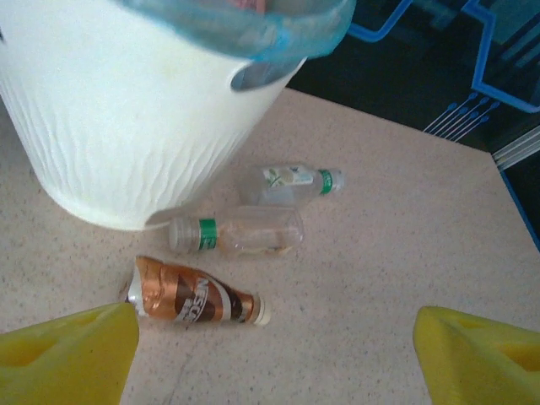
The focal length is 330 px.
When the pale-blue liner is moved to the rippled white bin @ [127, 110], does it go right or left in the photo?

left

Regarding the picture, is the brown-labelled bottle down or up from the rippled white bin @ [127, 110]?

down

Which direction should the gripper move sideways to line up with the brown-labelled bottle?

left

On screen, is the pale-blue liner positioned down or up compared with the rippled white bin @ [127, 110]?

up

Would moving the gripper ahead by 8.9 cm leave its fingertips short of the rippled white bin @ [127, 110]?

yes

The brown-labelled bottle is fixed in place. Closer to the camera or farther from it: which way does the pale-blue liner have to go to reach it?

farther

